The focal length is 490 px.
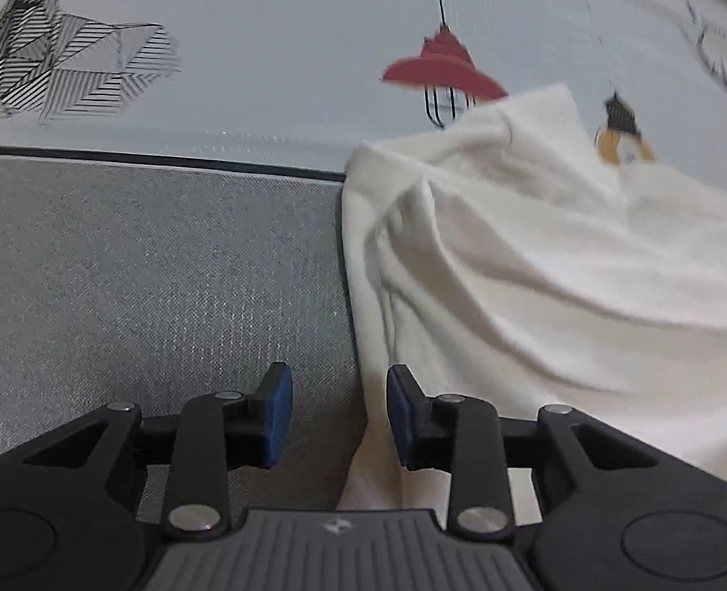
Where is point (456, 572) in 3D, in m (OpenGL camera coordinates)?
(0.012, -0.035, -0.054)

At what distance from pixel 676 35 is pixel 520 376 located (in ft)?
1.267

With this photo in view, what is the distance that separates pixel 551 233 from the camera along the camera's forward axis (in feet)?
0.718

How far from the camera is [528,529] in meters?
0.062

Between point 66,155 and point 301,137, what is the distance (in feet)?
0.383

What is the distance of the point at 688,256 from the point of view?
28.1 centimetres

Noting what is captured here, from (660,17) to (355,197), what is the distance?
38.0 centimetres

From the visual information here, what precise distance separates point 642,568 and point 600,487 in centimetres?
1.8

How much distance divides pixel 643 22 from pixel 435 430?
42.4 cm

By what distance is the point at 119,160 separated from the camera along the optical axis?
204 mm

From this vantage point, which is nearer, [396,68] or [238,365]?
[238,365]

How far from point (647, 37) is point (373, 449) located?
39.5 centimetres

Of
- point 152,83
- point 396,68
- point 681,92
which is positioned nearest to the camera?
point 152,83

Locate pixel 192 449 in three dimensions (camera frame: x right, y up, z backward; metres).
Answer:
(-0.029, -0.027, -0.080)

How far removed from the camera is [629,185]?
274 millimetres

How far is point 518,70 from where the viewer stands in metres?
0.277

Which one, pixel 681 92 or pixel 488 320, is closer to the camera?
pixel 488 320

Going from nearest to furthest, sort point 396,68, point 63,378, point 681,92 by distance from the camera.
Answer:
point 63,378 → point 396,68 → point 681,92

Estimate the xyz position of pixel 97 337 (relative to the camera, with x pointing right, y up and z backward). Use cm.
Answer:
(-11.4, -2.0, -19.0)

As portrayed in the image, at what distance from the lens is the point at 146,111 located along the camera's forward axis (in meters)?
0.212

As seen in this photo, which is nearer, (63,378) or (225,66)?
(63,378)

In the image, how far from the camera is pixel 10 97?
192mm

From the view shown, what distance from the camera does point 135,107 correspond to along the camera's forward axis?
0.690 ft
